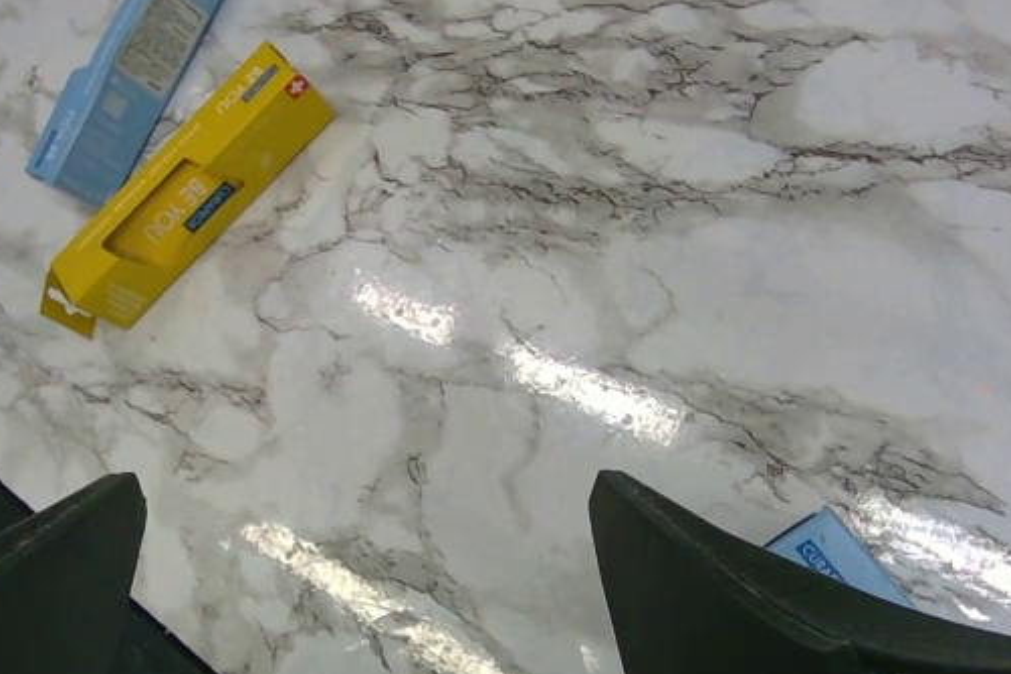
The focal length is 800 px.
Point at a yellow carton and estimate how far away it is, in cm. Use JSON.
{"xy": [265, 114], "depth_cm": 37.3}
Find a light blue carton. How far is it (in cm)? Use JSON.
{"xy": [114, 99], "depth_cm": 42.6}
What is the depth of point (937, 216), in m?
0.277
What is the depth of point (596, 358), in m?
0.316
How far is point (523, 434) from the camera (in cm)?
32.0
